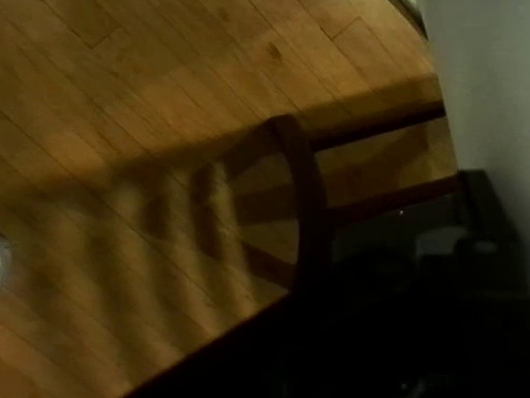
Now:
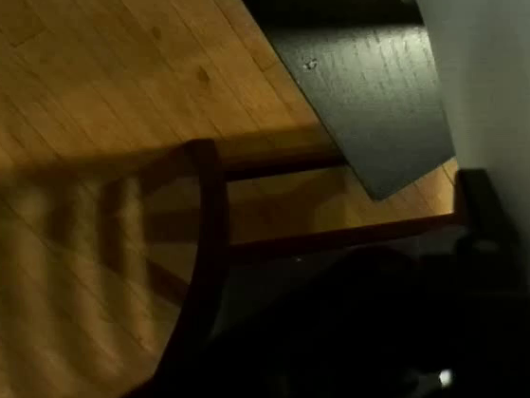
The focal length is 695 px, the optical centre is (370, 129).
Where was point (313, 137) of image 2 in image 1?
[388, 98]
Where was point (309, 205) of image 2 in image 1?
[394, 169]
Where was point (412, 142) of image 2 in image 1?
hidden
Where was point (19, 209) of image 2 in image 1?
[116, 206]
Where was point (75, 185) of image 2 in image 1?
[165, 177]
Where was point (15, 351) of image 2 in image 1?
[130, 345]
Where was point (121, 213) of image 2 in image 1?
[212, 199]
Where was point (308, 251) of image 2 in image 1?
[410, 204]
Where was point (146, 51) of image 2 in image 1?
[216, 35]
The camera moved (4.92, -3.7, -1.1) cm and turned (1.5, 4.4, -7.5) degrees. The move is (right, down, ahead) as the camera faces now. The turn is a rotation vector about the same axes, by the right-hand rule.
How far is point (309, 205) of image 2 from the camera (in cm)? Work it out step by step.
Match in image 1: (394, 169)
Lens distortion: small
Corrected for the turn = (394, 169) rotated by (-1.5, -4.4, 7.5) degrees = (334, 187)
Parallax in x = 334 − 309 = 25 px
Pixels from centre = 334 − 370 = -36 px
Depth = (focal length × move right − pixels from centre × move ahead) / parallax = (695 × 4.92 − (-36) × (-1.1)) / 25 = (3419.4 − 39.6) / 25 = 3379.8 / 25 = 135.2 cm
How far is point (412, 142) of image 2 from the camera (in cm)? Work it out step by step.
Match in image 1: hidden, so can't triangulate
Estimated depth ≈ 51.2 cm
